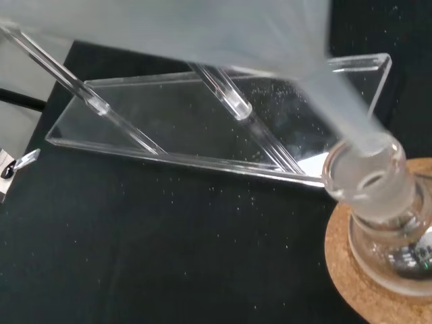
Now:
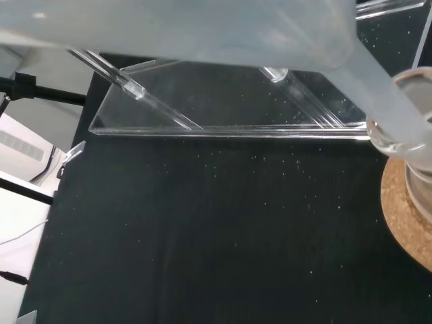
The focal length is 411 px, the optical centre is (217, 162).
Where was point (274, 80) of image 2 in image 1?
[237, 118]
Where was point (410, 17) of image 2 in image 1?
[365, 79]
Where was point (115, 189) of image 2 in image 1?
[67, 203]
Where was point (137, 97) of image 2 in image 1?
[100, 113]
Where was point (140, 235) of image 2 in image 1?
[88, 254]
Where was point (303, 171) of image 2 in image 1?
[257, 208]
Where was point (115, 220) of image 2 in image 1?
[63, 235]
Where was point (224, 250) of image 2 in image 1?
[173, 278]
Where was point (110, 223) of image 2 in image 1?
[57, 238]
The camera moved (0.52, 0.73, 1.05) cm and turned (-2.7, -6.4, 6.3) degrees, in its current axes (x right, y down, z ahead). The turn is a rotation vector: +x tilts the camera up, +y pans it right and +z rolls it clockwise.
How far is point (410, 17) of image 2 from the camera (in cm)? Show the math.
Match in image 1: (365, 79)
Lens distortion: small
Without the rotation = (365, 79) rotated by (2.7, 6.4, -6.3) degrees = (409, 35)
Parallax in y = 35 - 17 = 18 px
Pixels from centre = 35 - 162 = -127 px
Depth = (focal length · move down - pixels from centre · move ahead) / parallax = (411 · 0.73 - (-127) · 1.05) / 18 = (300.03 - (-133.35)) / 18 = 433.38 / 18 = 24.1 cm
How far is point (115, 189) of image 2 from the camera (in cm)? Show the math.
Match in image 1: (67, 203)
Lens distortion: small
Without the rotation = (67, 203) rotated by (2.7, 6.4, -6.3) degrees = (122, 196)
Parallax in x = 122 - 115 = 7 px, too small to triangulate
Depth ≈ 41.4 cm
